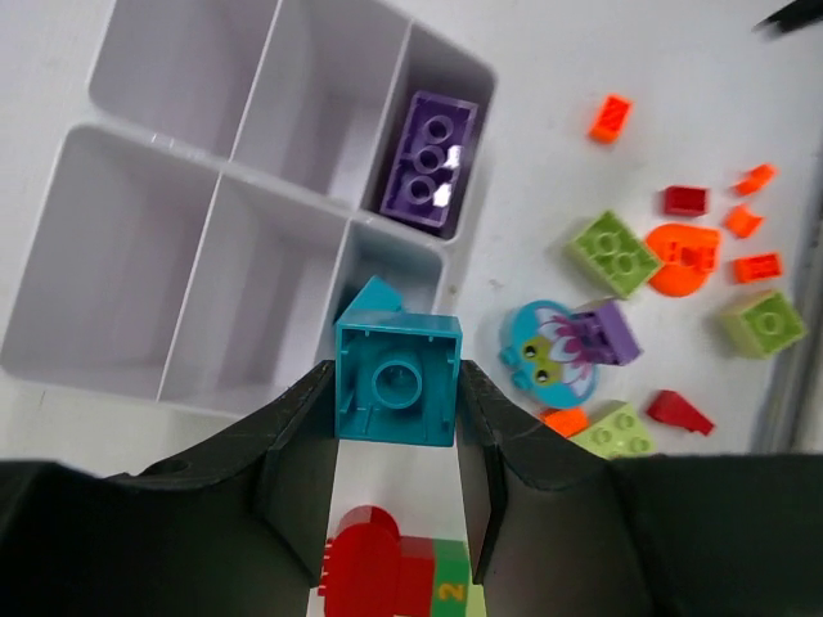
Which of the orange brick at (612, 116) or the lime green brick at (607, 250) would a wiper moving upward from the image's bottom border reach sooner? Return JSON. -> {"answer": "the lime green brick"}
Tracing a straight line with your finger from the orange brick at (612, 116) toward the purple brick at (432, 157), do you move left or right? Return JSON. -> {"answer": "left"}
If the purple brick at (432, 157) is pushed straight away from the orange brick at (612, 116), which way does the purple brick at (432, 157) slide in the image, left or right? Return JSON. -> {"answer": "left"}
